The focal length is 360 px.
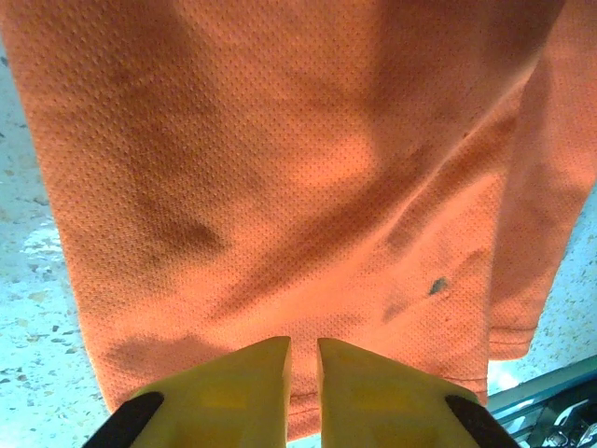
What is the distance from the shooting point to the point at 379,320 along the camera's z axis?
0.128 m

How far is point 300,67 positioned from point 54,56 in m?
0.052

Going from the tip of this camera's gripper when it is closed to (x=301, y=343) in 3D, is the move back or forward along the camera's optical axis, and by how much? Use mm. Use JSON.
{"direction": "forward", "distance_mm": 32}

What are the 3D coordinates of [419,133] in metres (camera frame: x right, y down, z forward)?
(0.035, -0.026, 0.104)

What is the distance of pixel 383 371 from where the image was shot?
2.80 inches

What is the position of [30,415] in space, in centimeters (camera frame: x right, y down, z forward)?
(-8.4, 6.0, 11.2)

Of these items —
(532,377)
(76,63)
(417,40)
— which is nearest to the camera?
(76,63)

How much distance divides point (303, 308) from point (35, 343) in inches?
3.10

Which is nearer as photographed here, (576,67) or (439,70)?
(439,70)

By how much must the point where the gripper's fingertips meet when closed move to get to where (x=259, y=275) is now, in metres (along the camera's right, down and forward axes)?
(-0.013, -0.018, 0.017)

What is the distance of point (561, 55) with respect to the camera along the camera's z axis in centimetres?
12.2

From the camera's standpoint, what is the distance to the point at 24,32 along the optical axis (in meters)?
0.068

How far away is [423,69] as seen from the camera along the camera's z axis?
0.099 meters

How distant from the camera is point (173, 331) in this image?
107mm

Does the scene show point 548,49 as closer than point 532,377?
Yes

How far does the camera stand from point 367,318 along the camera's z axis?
124 millimetres

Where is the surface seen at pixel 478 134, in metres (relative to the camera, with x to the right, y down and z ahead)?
(0.059, -0.029, 0.118)

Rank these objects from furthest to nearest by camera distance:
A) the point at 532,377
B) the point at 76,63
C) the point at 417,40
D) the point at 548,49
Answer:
the point at 532,377
the point at 548,49
the point at 417,40
the point at 76,63

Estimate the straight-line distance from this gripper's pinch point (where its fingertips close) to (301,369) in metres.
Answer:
0.041

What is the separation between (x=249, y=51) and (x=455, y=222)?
0.292ft

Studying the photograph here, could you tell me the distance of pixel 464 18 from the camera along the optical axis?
0.097 metres

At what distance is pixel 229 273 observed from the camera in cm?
10.6

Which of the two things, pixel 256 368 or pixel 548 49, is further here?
pixel 548 49

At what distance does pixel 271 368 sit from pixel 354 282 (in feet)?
0.178

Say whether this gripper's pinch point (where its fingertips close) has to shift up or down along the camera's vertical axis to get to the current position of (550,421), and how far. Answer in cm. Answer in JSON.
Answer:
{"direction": "down", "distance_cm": 11.4}

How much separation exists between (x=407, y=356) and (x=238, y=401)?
104 millimetres

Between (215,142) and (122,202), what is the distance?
26mm
